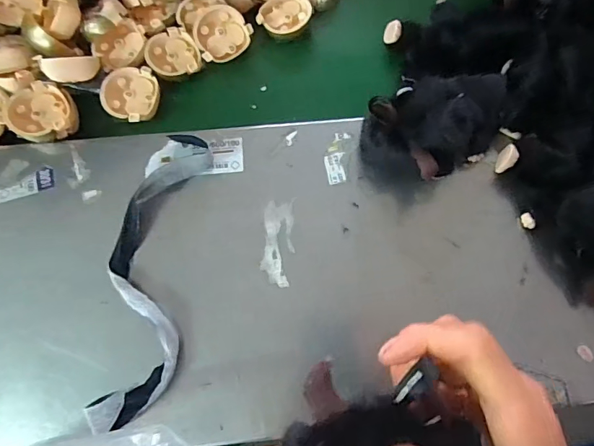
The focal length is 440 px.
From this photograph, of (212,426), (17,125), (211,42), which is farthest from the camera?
(211,42)

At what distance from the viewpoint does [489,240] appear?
1.121ft

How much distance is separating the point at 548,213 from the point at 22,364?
40.1cm

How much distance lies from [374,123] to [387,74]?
0.091 meters

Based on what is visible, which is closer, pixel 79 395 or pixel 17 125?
pixel 79 395

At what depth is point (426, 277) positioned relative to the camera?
337 millimetres

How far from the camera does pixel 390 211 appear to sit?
13.85 inches

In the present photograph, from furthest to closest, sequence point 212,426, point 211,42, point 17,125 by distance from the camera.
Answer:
point 211,42, point 17,125, point 212,426

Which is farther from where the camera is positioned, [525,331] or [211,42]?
[211,42]

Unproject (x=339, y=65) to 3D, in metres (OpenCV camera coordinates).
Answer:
(0.041, -0.151, 0.414)

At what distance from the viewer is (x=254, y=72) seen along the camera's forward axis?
16.56 inches

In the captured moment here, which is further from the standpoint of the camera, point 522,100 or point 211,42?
point 211,42

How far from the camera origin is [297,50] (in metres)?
0.428

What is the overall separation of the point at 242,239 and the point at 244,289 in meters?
0.039

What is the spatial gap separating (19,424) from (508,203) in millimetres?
394

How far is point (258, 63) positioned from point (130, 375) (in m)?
0.289

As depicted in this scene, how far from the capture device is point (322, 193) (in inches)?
14.13

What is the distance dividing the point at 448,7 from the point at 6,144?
40.9cm

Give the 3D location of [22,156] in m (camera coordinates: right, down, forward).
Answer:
(-0.225, -0.055, 0.380)

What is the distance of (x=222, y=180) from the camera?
0.366 meters

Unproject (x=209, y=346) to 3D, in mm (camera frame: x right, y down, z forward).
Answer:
(-62, 89, 332)

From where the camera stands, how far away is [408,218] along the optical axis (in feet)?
1.143

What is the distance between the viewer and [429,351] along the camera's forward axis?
203 millimetres
